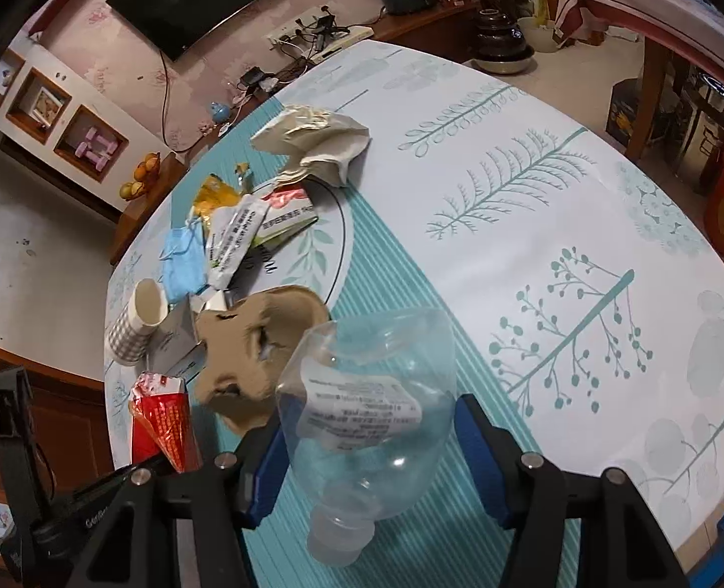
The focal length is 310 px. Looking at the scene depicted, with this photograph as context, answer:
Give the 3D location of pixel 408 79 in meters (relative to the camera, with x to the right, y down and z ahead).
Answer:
(0.045, -0.232, 0.269)

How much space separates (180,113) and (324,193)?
1.584m

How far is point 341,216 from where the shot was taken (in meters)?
0.224

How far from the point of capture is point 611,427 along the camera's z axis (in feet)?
0.338

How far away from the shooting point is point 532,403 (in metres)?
0.127

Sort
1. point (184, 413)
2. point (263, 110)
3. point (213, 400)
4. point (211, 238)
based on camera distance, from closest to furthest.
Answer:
1. point (213, 400)
2. point (184, 413)
3. point (211, 238)
4. point (263, 110)

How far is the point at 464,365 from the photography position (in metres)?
0.149

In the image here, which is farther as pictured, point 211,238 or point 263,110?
point 263,110

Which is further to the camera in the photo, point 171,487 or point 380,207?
point 380,207

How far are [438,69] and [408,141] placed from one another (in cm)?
12.7

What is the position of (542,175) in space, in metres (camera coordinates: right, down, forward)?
(0.118, -0.081, 0.168)

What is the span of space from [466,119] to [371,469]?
0.827 ft

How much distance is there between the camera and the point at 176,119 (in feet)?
3.945

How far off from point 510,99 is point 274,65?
157.8 centimetres

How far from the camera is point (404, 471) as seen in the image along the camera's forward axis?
0.345ft

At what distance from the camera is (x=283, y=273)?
229 millimetres

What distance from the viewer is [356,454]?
10.3cm

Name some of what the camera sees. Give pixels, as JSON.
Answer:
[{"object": "clear plastic bottle", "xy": [372, 400]}]
